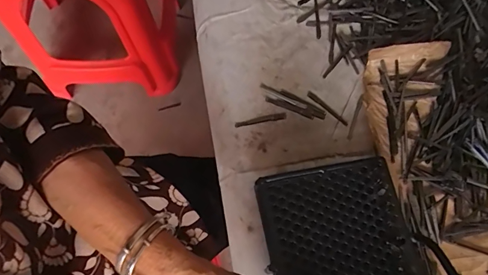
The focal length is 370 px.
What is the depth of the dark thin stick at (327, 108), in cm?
49.7
